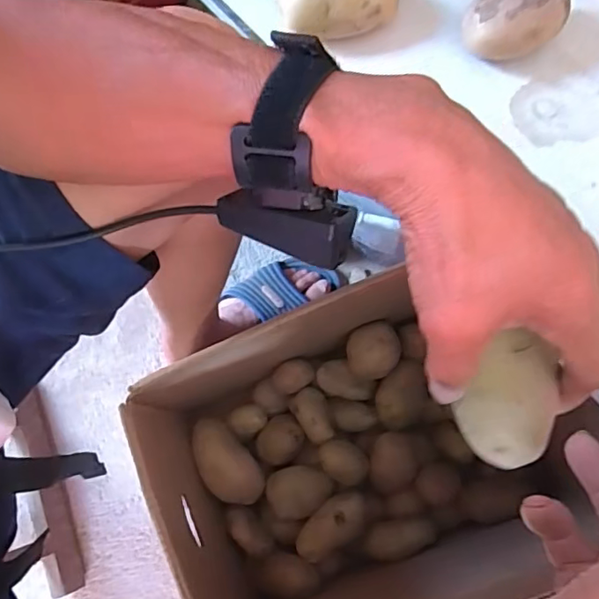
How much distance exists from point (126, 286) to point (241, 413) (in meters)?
0.316

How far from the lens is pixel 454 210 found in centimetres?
22.7

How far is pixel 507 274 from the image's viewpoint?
9.28 inches

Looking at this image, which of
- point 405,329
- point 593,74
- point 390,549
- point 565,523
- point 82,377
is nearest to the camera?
point 565,523

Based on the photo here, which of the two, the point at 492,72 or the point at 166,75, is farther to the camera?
the point at 492,72

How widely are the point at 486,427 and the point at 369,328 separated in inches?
13.91

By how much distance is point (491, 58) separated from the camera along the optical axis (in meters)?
0.387

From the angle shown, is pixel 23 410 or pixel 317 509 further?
pixel 23 410

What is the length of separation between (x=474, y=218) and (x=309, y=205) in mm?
81

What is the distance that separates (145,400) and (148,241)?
22.0 centimetres

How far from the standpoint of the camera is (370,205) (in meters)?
0.599

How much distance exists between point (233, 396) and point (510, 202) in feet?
1.776

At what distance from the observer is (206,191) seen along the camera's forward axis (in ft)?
1.084

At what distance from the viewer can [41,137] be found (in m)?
0.257

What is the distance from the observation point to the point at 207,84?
0.781ft

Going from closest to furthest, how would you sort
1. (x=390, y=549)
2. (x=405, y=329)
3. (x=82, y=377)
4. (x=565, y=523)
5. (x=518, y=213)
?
(x=518, y=213), (x=565, y=523), (x=390, y=549), (x=405, y=329), (x=82, y=377)

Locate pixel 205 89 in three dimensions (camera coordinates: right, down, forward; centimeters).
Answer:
(-4.1, -9.0, 23.8)

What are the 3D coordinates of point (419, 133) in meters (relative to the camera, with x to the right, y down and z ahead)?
(0.046, -0.065, 0.223)

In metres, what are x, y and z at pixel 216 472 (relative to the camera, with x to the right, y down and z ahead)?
(-0.097, 0.201, 0.614)

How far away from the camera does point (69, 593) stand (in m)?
0.678

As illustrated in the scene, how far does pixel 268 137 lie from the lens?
0.234 metres

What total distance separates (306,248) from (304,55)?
9.2 centimetres
